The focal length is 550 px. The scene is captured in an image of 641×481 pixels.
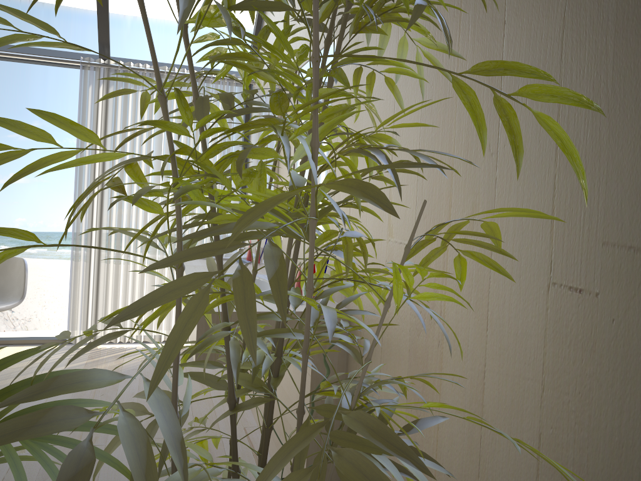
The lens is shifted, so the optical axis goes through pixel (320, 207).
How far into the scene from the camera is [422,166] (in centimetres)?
43

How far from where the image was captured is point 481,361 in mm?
1170

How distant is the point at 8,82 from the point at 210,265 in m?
14.2

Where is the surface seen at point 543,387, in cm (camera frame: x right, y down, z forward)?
(39, 32, 98)

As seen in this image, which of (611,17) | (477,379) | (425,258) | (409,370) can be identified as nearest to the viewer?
(425,258)

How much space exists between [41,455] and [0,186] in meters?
14.3

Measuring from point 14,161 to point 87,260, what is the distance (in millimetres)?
10657

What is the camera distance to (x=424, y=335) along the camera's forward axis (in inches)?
56.0

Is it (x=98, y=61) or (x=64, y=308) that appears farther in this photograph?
(x=64, y=308)

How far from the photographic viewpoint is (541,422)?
98 cm

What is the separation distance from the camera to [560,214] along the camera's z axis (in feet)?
3.15

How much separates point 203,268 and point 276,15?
68.5 inches

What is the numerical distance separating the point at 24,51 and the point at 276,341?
13.1 ft

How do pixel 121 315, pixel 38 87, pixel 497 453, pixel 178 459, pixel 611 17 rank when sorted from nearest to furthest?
pixel 121 315
pixel 178 459
pixel 611 17
pixel 497 453
pixel 38 87

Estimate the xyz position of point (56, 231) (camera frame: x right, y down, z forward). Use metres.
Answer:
(-6.42, 0.59, 13.45)

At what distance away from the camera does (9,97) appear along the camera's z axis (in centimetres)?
1295

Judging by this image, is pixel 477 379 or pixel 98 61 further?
pixel 98 61

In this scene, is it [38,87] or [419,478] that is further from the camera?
[38,87]

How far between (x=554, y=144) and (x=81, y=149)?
0.77 metres

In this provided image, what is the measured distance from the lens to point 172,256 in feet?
1.57

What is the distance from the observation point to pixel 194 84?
0.74 metres

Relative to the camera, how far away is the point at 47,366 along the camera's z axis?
3.58m

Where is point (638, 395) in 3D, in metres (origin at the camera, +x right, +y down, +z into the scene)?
(0.45, 0.27, 0.79)
